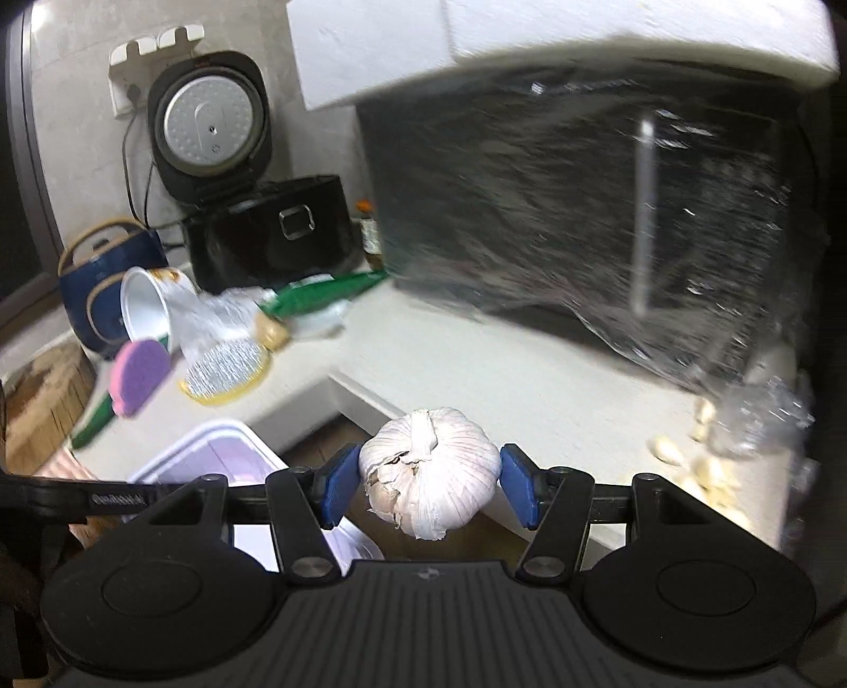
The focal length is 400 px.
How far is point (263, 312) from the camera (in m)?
0.458
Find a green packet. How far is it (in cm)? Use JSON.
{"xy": [323, 297], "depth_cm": 48.4}
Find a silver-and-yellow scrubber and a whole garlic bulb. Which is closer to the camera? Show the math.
Silver-and-yellow scrubber: pixel (228, 371), depth ≈ 42.2 cm
Whole garlic bulb: pixel (429, 471), depth ≈ 12.1 cm
Depths: 12.1 < 42.2
Closer: whole garlic bulb
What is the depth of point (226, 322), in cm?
46.5
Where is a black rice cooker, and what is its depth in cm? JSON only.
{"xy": [270, 233], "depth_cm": 50.0}
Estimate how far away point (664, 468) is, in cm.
22.3
